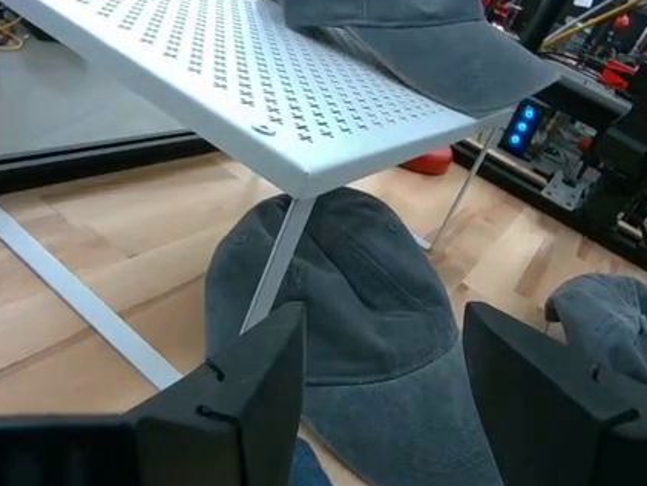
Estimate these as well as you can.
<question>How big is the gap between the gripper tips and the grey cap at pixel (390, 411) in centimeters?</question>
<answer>16 cm</answer>
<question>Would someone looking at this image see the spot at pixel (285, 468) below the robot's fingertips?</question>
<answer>yes</answer>
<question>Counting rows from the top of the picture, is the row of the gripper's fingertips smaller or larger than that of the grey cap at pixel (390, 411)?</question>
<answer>smaller</answer>
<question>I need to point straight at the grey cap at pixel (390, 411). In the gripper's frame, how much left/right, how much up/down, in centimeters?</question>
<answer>1 cm right, 12 cm down</answer>
